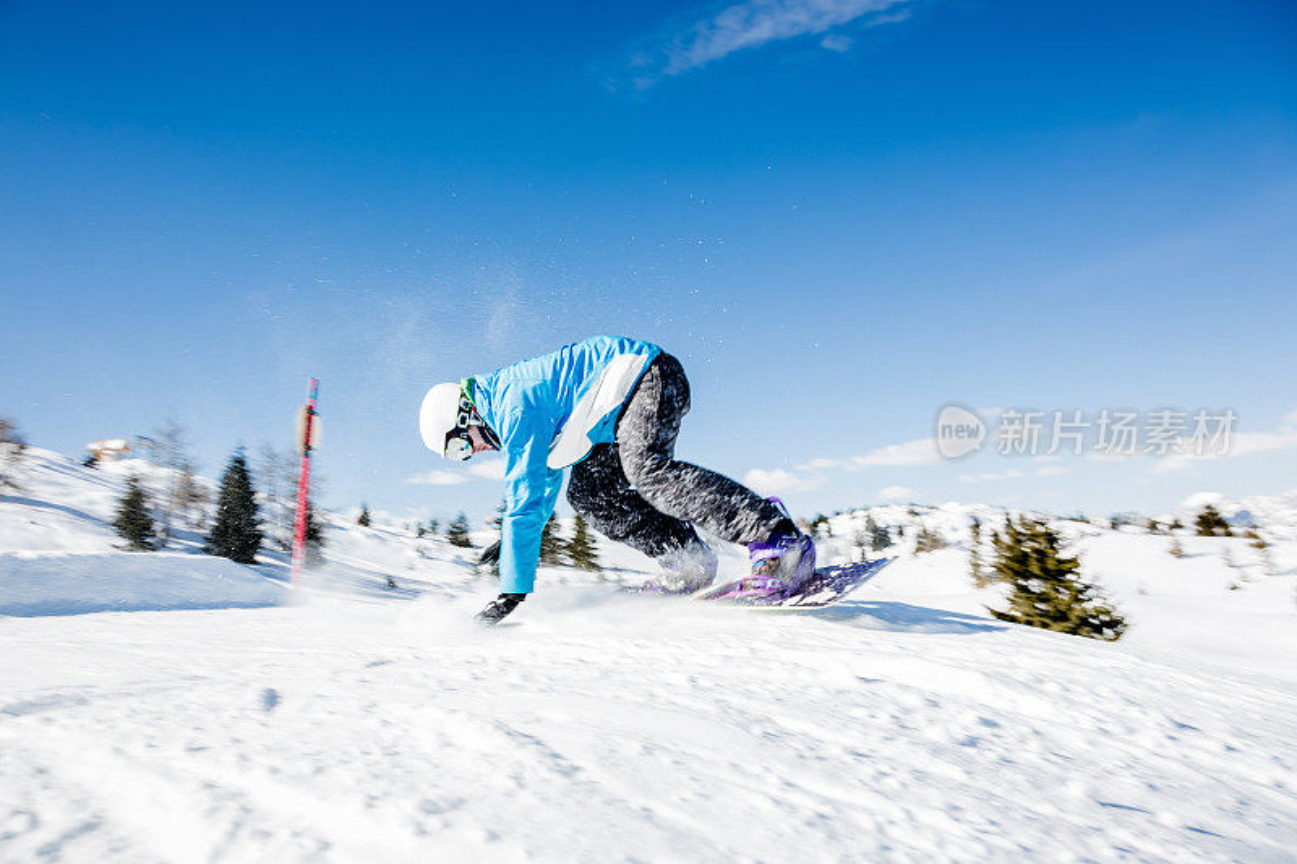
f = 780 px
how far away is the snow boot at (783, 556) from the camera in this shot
Approximately 2.73 metres.
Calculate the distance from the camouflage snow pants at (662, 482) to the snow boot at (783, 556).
The distance is about 0.50 metres.
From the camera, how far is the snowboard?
The snowboard sits about 2.76 metres away.
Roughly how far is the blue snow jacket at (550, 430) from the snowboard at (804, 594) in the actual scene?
It's about 1.07 metres.
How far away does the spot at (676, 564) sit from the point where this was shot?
It's about 3.20 metres away.
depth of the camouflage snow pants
Roughly 2.69 metres.
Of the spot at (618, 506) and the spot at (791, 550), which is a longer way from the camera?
The spot at (618, 506), by depth.
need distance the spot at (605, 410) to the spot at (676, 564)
Roughly 0.79 metres.
